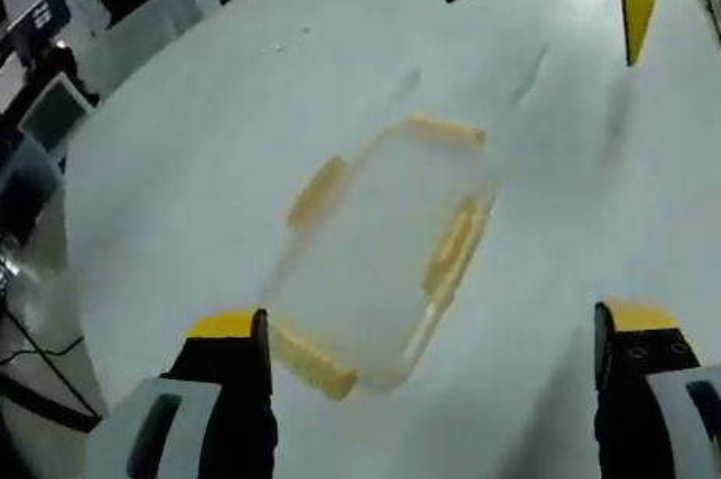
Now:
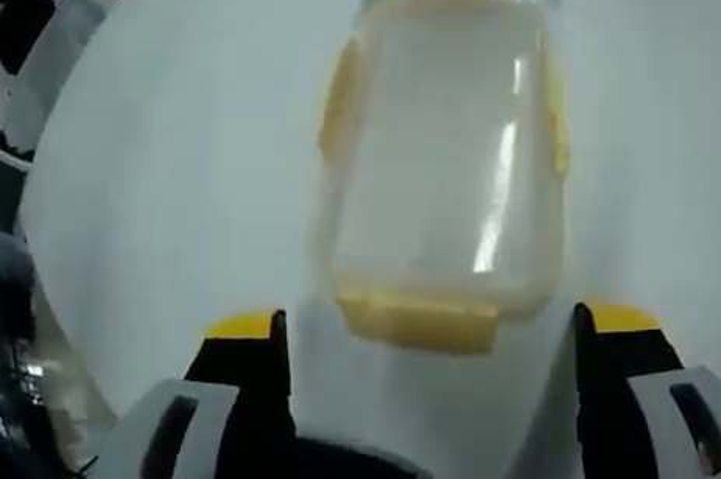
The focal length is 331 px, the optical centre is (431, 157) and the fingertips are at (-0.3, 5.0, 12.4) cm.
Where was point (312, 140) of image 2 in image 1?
[284, 214]
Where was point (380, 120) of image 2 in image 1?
[346, 214]
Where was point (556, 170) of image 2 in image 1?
[435, 297]
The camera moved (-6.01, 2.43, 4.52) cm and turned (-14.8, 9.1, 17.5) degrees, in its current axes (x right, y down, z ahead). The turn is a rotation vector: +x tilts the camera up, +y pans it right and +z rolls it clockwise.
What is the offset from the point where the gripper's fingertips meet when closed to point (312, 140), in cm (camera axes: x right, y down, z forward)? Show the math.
Match in image 1: (284, 214)
Lens distortion: too large to triangulate
Depth by eye: about 17.2 cm
Right of the camera: about -6.5 cm
Down from the camera: about -0.9 cm
From the fingertips = (right, down, depth) - fingertips = (-6.5, -0.9, 17.2) - (-0.3, 5.0, 12.4) = (-6.2, -5.9, 4.8) cm
Would the fingertips close on that exact spot? no
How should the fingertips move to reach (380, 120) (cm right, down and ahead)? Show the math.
Match in image 1: (346, 214)
Lens distortion: small
With the camera's turn undone = (346, 214) rotated by (14.8, -9.1, -17.5) degrees = (299, 162)
Disparity in x = 299 - 380 = -81 px
Pixels from centre = 299 - 431 = -132 px
Depth = (focal length * move right - pixels from centre * move ahead) / disparity = (331 * (-6.01) - (-132) * 4.52) / (-81) = (-1989.31 - (-596.64)) / (-81) = -1392.67 / (-81) = 17.2 cm
Right of the camera = (x - centre x) * depth / focal length = (380 - 431) * 17.2 / 331 = -2.7 cm
Down from the camera = (y - centre y) * depth / focal length = (120 - 157) * 17.2 / 331 = -1.9 cm
From the fingertips = (right, down, depth) - fingertips = (-2.7, -1.9, 17.2) - (-0.3, 5.0, 12.4) = (-2.4, -6.9, 4.8) cm
Would the fingertips close on that exact spot? no
